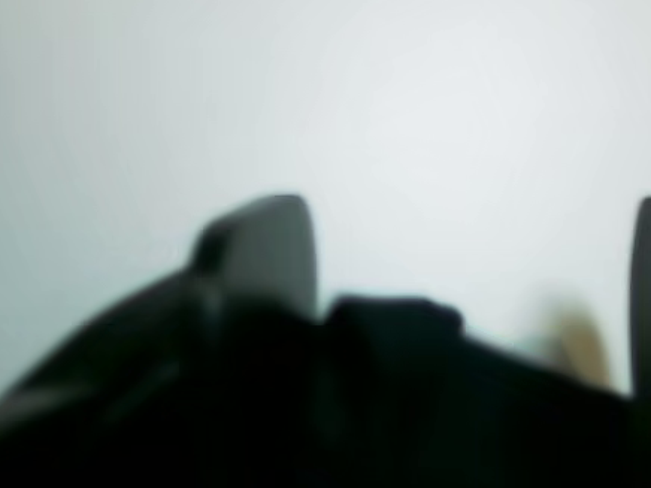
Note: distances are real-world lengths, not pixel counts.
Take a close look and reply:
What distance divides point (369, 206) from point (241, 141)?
0.026m

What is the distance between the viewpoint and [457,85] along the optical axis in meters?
0.154

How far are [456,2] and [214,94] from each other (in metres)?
0.049

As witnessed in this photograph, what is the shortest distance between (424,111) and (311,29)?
26mm

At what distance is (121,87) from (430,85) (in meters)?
0.056

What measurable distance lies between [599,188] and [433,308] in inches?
1.55

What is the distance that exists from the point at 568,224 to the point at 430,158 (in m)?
0.028

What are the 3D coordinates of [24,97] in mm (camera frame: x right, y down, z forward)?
(-52, -26, 160)

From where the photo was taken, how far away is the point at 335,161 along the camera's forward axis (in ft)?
0.502

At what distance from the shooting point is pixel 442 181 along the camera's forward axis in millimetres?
151

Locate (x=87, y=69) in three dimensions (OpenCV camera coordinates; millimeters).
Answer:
(-41, -31, 160)

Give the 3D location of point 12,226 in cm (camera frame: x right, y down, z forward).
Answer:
(-5.3, -0.3, 15.5)

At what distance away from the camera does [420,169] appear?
0.498 ft

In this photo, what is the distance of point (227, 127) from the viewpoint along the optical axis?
156mm

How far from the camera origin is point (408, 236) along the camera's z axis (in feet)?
0.489

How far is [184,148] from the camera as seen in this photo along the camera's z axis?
156mm

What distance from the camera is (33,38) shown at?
16.2 cm

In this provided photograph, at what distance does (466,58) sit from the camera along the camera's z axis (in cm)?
15.5
